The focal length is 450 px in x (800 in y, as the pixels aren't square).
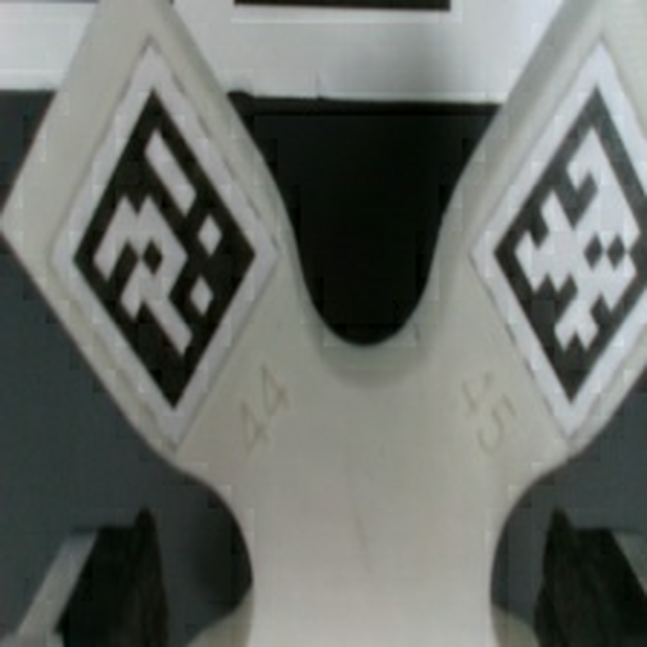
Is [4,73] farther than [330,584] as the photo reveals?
Yes

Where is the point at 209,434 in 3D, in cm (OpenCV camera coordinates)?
(-1.8, 1.0, 7.1)

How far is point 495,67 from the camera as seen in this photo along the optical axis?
10.6cm

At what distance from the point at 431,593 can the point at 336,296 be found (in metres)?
0.05

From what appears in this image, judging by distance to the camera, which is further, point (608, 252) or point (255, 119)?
point (255, 119)

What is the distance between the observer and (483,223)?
65mm

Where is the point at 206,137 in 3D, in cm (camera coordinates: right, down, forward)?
(-1.7, -1.5, 6.6)

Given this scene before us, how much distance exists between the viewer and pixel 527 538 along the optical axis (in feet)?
0.41

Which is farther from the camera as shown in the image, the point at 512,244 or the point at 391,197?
the point at 391,197

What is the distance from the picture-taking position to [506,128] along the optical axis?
0.243 ft

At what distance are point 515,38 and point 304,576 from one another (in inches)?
3.24

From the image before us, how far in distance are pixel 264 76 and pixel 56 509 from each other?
85mm

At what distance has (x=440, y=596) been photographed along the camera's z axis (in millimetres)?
75

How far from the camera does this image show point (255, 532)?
7.3cm

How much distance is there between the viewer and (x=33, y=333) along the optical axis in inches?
4.53

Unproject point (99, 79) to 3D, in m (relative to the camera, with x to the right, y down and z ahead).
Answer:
(-0.032, -0.019, 0.063)

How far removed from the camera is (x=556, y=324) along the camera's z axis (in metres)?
0.08

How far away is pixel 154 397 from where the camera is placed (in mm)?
70

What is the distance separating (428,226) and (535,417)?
0.05 metres

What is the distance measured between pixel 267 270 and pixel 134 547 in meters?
0.04

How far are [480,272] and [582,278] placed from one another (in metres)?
0.02
